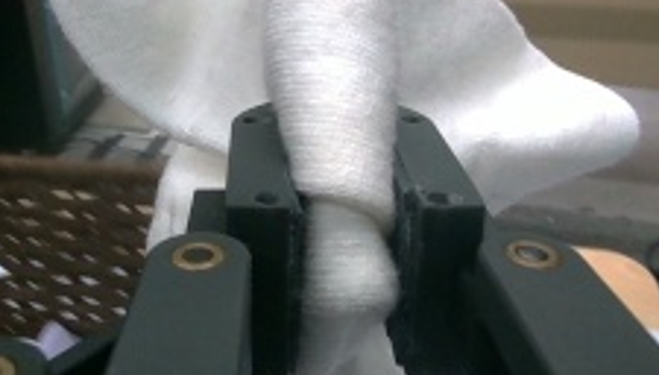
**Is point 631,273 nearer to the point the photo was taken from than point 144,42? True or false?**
False

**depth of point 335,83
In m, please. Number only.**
0.089

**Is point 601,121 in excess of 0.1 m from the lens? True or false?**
True

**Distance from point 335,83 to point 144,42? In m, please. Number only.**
0.058

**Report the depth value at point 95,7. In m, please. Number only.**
0.122

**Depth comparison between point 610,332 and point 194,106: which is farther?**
point 194,106

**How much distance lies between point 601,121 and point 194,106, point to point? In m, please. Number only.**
0.097

